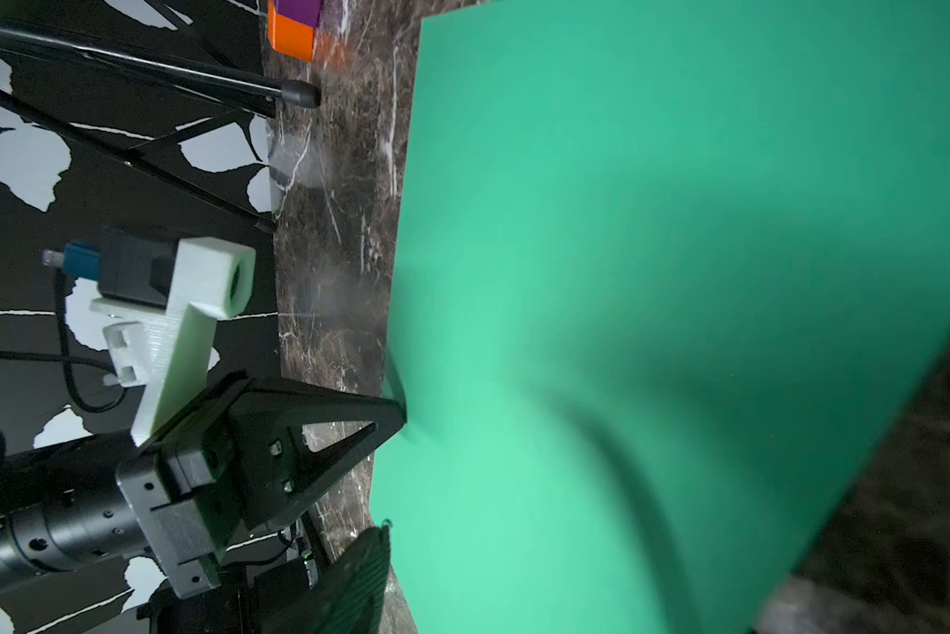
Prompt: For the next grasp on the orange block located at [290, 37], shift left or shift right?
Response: Left.

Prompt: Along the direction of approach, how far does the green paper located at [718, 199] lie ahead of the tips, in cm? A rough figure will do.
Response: Approximately 2 cm.

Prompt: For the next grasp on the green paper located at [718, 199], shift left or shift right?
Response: Right.

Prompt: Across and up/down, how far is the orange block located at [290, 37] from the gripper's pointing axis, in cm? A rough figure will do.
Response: Left by 18 cm and up by 16 cm.

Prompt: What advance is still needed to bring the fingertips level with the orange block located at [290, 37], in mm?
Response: Approximately 302 mm.

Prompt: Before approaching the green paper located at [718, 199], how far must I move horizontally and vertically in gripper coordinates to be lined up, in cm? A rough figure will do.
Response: Right by 4 cm and up by 8 cm.

